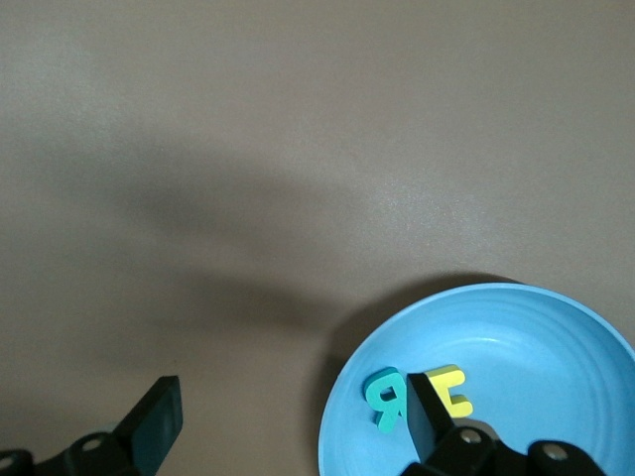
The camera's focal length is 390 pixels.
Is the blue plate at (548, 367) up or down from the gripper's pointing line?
down
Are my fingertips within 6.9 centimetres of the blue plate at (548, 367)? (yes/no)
no
